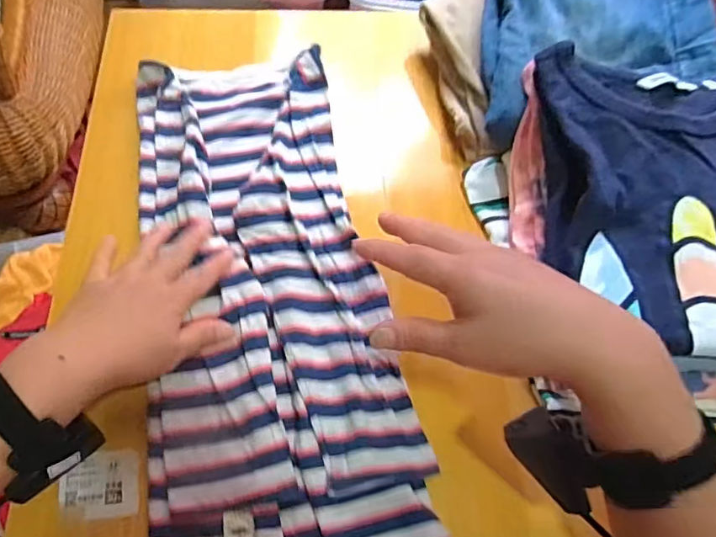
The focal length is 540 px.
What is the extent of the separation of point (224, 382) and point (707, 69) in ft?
1.760

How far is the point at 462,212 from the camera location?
1.752 ft

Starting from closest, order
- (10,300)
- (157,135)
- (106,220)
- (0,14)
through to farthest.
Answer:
(106,220)
(157,135)
(10,300)
(0,14)

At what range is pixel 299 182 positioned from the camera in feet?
1.703

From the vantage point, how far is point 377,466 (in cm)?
38.6

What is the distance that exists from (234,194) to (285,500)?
28.2 cm

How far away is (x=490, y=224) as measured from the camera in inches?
20.75

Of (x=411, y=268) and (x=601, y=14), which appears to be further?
(x=601, y=14)

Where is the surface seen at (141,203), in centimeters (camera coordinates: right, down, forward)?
(-20.3, -6.0, 48.3)

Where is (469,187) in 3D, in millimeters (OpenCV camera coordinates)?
(97, -73, 546)

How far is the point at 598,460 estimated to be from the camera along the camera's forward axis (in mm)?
334

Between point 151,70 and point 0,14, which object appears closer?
point 151,70

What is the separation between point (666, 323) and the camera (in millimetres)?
428

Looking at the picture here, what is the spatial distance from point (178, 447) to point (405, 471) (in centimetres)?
16.9

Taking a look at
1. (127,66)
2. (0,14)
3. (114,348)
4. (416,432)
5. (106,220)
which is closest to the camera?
(114,348)

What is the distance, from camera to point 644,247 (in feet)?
1.493

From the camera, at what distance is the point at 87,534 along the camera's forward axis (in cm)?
34.3

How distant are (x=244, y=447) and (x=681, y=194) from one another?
0.384 meters

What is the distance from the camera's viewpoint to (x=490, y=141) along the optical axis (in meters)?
0.552

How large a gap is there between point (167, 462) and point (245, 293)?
14.9 centimetres

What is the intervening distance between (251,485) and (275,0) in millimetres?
993

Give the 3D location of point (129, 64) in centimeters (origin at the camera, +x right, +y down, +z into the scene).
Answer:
(-25.3, -22.1, 58.3)

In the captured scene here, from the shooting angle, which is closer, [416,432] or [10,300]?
[416,432]
